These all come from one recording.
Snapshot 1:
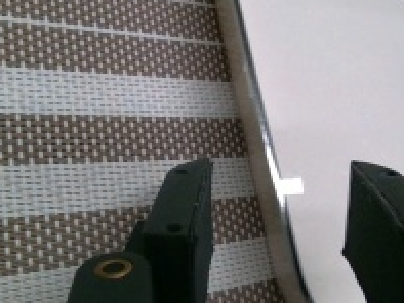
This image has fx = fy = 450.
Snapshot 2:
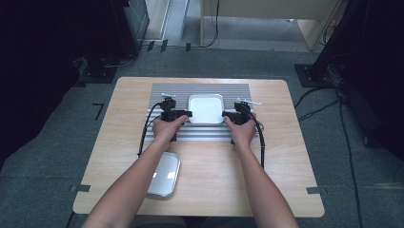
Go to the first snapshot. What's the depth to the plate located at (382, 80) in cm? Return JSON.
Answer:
{"value_cm": 16.3}
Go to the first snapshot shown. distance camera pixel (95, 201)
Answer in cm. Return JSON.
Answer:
{"value_cm": 10.3}
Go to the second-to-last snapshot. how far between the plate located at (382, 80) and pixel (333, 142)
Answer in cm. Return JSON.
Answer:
{"value_cm": 4.4}
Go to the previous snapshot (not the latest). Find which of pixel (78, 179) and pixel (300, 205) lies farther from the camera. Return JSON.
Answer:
{"value": "pixel (300, 205)"}
